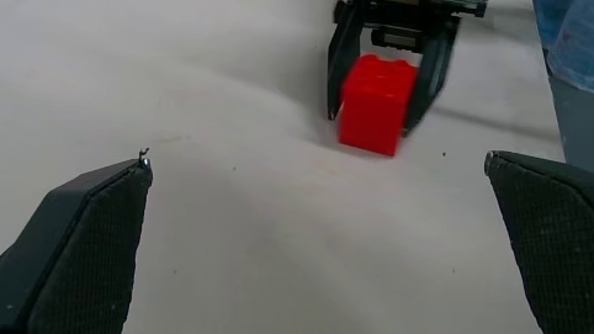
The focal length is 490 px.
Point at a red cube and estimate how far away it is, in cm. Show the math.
Position in the image: (380, 85)
Endpoints: (361, 148), (386, 61)
Size in pixels = sqrt((386 - 361)^2 + (148 - 61)^2) = 91 px
Real size ≈ 4.6 cm
Distance = focal length * real size / size in pixels = 490 * 4.6 / 91 = 24.8 cm
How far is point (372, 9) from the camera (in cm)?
28.1
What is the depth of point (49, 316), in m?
0.061
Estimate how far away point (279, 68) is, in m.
0.312
